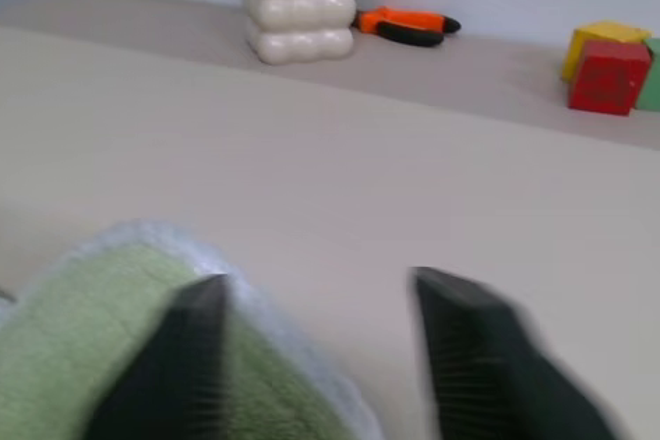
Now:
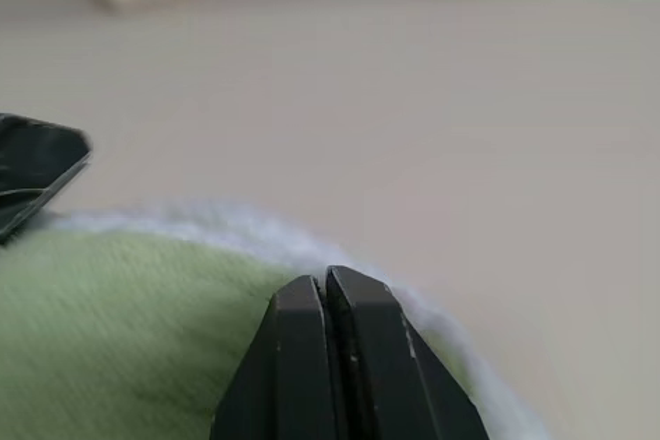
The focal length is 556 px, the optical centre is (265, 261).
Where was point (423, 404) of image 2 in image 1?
on the gripper
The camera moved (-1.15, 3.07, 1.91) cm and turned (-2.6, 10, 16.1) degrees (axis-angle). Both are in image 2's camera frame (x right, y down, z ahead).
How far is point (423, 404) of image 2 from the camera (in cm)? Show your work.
Match in image 1: it moves with the camera, so can't triangulate
Depth by eye ≈ 6.3 cm
